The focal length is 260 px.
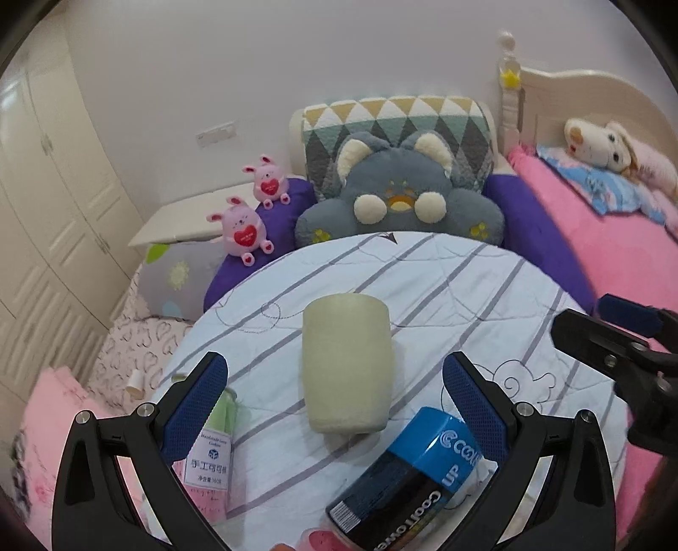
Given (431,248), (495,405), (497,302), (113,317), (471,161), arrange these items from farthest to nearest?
(113,317) → (471,161) → (431,248) → (497,302) → (495,405)

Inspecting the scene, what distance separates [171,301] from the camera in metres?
0.90

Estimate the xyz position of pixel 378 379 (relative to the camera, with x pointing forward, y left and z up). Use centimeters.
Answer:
(17.6, -3.2, -7.2)

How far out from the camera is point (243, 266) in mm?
604

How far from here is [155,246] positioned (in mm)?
1060

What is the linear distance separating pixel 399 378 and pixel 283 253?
0.53 metres

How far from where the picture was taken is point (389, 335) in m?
0.20

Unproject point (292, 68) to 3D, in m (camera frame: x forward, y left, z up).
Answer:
(0.773, 0.163, 0.829)

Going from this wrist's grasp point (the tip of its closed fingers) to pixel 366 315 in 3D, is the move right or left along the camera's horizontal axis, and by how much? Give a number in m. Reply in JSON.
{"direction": "right", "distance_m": 0.026}

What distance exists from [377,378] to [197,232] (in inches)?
42.68

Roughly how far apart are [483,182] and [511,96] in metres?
0.42

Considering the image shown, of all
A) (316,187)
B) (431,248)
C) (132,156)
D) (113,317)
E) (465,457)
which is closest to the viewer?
(465,457)

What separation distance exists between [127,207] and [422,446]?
6.757 feet

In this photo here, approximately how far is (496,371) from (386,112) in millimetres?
860

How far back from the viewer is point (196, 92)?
2.815ft

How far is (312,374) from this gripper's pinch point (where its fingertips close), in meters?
0.07

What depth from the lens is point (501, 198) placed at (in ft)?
2.07

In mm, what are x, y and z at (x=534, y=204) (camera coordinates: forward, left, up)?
(564, -579, 215)

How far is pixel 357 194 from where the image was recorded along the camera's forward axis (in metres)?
0.76

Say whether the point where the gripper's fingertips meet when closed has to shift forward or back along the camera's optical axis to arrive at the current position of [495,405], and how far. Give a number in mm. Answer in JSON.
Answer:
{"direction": "back", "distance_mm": 64}

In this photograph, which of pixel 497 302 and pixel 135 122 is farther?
pixel 135 122

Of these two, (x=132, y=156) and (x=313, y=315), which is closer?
(x=313, y=315)

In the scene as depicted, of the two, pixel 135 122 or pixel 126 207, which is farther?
pixel 126 207

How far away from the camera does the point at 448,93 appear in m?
0.75

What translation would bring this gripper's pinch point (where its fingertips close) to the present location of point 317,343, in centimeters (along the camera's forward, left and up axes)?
(6.4, 1.2, -1.5)

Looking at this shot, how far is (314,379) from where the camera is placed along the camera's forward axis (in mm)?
182

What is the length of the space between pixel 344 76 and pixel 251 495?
115.6cm
